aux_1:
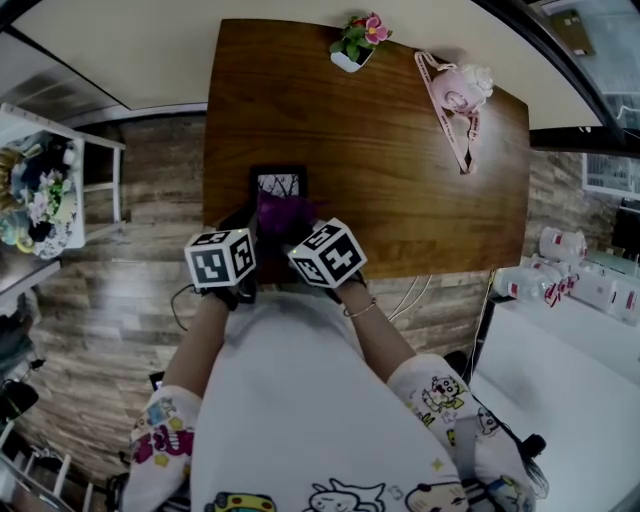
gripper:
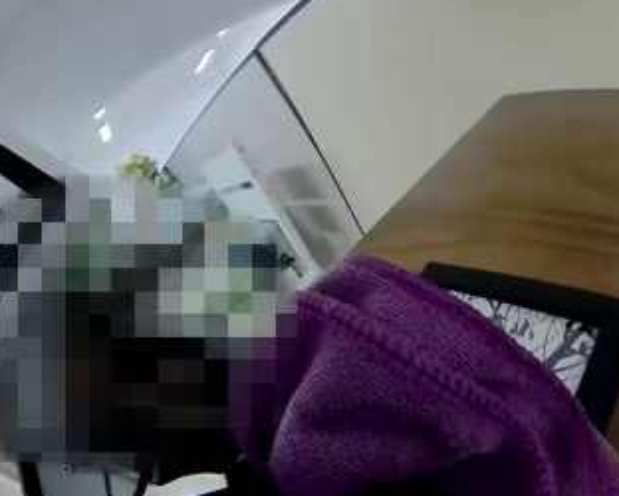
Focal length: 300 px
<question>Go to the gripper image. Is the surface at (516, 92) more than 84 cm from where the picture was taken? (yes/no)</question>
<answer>no</answer>
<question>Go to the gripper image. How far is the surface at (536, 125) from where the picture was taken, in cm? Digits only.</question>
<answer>26.5</answer>
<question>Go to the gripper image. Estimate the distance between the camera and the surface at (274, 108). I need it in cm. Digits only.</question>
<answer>82.4</answer>
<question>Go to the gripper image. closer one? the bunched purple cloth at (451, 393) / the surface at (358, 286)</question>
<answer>bunched purple cloth at (451, 393)</answer>
